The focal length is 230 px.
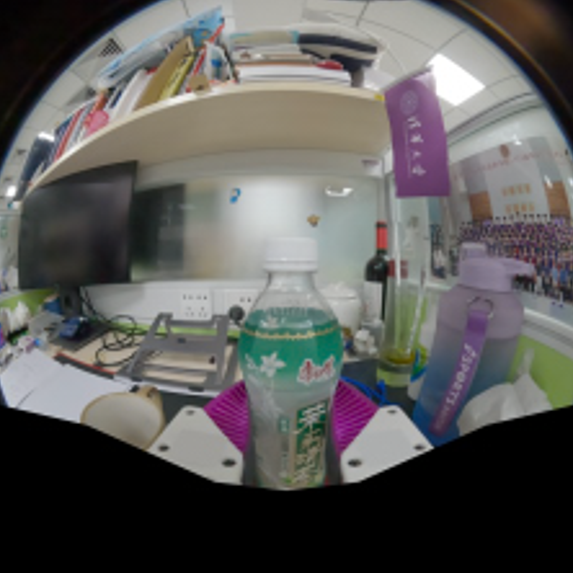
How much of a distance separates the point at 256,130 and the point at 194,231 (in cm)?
28.4

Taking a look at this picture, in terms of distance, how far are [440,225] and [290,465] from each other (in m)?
0.39

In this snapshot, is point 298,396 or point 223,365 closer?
point 298,396

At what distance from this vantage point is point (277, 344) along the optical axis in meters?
0.10

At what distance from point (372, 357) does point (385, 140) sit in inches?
18.62

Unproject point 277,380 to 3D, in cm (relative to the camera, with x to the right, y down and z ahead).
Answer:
(-0.4, 4.4, 10.0)

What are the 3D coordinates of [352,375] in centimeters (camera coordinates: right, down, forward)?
(11.7, 15.8, 36.7)

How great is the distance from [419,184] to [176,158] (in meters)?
0.55

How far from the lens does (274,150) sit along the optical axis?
47.9cm

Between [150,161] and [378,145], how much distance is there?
1.873 feet

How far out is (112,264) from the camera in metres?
0.43

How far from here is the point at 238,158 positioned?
0.48 m

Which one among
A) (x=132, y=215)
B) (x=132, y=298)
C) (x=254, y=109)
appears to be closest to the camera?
(x=254, y=109)

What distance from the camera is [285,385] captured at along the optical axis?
0.328 feet

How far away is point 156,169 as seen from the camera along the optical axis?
47.3 cm

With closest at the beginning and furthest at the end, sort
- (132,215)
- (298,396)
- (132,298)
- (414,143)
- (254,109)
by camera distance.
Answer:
1. (298,396)
2. (414,143)
3. (254,109)
4. (132,215)
5. (132,298)

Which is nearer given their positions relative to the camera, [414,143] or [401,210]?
[414,143]

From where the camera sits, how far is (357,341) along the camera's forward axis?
37.6 centimetres

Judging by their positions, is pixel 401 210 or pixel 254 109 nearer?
pixel 254 109

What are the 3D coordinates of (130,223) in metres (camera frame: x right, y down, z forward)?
(-0.384, -0.155, 0.440)

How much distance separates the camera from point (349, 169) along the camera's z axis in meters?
0.49

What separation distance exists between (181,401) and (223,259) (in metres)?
0.35

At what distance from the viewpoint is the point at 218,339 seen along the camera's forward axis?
407 mm
